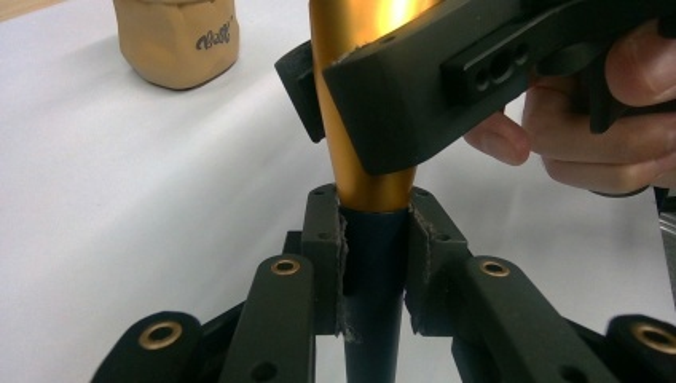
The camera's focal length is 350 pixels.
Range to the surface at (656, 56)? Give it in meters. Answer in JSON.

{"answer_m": 0.076}

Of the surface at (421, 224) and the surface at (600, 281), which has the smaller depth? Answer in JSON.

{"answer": "surface at (421, 224)"}

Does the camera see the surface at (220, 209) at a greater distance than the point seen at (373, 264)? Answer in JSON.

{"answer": true}

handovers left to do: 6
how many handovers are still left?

there are 6 handovers left.

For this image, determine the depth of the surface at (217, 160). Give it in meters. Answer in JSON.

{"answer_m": 0.213}

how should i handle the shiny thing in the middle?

grip it gently and keep it upright

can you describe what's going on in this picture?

a black gripper is holding a tapered gold and dark object upright over a white surface. a second black gripper reaches in from the right near the gold part, with someone's fingers around it. there's also a tan container in the background.

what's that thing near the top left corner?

it's a tan jar-like container with dark script lettering on it.

